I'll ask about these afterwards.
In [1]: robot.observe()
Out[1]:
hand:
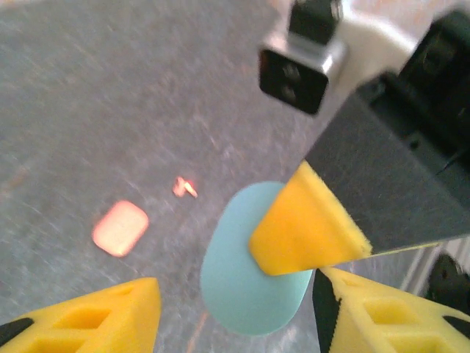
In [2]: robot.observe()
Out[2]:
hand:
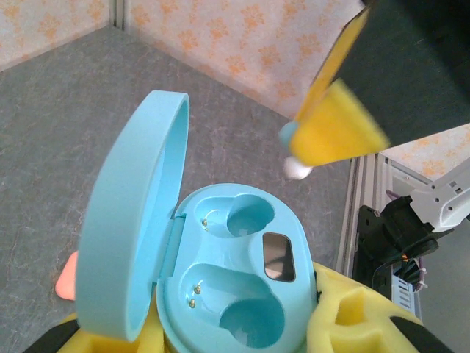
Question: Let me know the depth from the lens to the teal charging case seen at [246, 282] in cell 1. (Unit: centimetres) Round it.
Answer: 11

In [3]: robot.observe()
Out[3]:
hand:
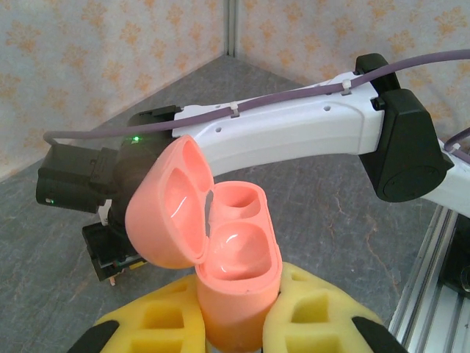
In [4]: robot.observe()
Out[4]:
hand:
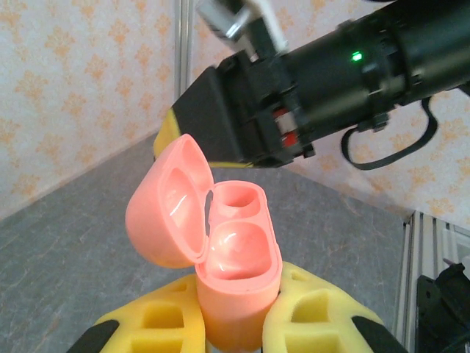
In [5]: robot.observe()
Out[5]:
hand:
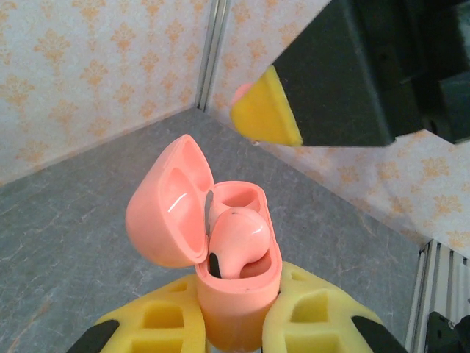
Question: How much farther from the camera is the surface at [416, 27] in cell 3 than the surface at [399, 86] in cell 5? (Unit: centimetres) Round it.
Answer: 51

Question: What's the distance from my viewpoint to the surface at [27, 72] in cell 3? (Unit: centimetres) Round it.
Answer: 54

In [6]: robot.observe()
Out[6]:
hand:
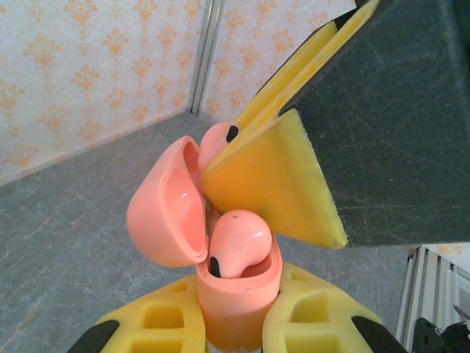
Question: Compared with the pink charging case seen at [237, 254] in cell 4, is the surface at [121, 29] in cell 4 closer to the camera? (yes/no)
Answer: No.

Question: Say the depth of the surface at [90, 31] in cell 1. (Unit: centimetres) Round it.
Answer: 45

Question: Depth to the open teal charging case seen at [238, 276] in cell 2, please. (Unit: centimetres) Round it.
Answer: 7

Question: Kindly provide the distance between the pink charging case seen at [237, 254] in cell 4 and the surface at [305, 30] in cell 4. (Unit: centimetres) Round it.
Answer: 70

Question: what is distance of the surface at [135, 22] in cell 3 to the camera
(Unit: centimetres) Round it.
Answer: 66

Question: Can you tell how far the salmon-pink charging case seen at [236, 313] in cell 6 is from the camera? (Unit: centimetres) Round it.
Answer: 6

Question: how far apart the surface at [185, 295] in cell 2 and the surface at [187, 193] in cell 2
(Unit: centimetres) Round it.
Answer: 43

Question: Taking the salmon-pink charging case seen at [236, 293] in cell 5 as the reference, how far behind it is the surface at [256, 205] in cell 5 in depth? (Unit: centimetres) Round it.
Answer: 4

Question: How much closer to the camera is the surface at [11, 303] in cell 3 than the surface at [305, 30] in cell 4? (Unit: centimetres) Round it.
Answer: 23

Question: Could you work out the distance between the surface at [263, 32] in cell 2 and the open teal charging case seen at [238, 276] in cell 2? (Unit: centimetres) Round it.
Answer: 70

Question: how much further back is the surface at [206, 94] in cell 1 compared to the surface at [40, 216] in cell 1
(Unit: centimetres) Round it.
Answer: 15

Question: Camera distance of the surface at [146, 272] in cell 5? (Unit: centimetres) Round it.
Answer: 46

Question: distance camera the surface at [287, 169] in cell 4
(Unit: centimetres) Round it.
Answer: 80

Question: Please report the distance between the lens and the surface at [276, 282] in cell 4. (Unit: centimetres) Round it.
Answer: 7

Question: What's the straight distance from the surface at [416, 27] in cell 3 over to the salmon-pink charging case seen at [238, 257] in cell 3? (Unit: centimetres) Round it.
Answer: 76

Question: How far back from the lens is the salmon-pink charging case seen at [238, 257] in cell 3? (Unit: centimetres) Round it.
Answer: 8

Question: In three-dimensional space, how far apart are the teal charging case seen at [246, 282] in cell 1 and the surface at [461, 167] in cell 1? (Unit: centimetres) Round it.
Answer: 8

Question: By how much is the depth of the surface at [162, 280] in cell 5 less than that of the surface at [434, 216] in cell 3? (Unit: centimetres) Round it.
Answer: 7

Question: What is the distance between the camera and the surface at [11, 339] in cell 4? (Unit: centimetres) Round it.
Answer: 40

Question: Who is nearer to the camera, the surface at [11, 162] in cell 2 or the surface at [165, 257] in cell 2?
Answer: surface at [165, 257] in cell 2

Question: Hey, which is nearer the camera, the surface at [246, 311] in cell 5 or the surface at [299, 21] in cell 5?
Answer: surface at [246, 311] in cell 5

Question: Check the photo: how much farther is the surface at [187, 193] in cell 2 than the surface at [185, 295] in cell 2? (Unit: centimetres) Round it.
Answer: 43

